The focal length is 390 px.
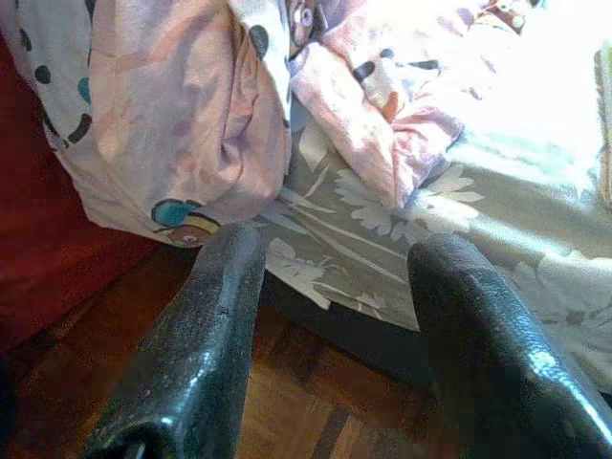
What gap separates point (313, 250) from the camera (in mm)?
409

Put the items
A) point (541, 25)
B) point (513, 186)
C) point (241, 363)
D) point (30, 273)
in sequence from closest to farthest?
1. point (241, 363)
2. point (513, 186)
3. point (541, 25)
4. point (30, 273)

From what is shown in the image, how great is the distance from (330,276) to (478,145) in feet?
0.680

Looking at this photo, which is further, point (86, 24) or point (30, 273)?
point (30, 273)

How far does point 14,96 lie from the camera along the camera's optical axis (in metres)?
0.422

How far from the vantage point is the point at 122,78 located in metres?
0.287

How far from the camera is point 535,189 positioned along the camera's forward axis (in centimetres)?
28.2

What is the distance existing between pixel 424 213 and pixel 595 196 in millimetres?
119

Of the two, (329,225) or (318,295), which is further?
(318,295)

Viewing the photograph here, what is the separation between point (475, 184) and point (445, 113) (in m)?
0.058

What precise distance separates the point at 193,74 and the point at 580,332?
0.358m

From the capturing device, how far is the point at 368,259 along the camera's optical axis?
1.197 feet

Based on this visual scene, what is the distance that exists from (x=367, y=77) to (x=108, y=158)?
223 millimetres

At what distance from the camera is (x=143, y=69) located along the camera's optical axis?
0.931 feet

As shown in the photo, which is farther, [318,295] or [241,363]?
[318,295]

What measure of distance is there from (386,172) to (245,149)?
11.8 centimetres

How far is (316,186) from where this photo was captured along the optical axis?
332 millimetres

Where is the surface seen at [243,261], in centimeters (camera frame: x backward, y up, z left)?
(-8.0, -0.7, 1.4)

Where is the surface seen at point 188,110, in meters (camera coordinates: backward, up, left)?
(-0.306, 0.093, 0.095)

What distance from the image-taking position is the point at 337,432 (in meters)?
0.567

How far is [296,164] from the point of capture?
1.070 feet

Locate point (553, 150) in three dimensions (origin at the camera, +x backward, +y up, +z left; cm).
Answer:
(-29.3, 5.9, -18.5)

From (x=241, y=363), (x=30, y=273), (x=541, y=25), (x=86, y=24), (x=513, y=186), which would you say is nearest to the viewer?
(x=241, y=363)
